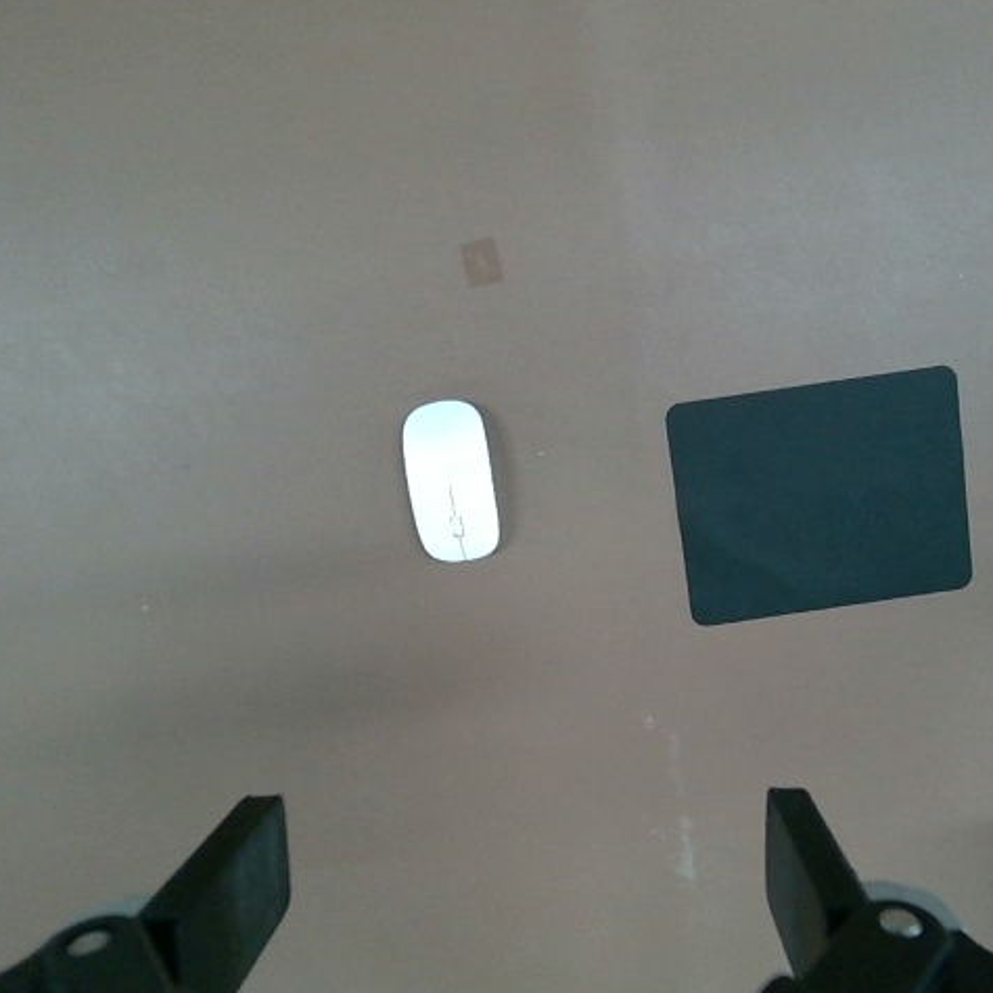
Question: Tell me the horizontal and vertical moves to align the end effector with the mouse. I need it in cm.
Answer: left by 8.4; up by 5.6

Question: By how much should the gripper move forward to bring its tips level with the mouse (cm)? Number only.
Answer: 40.6

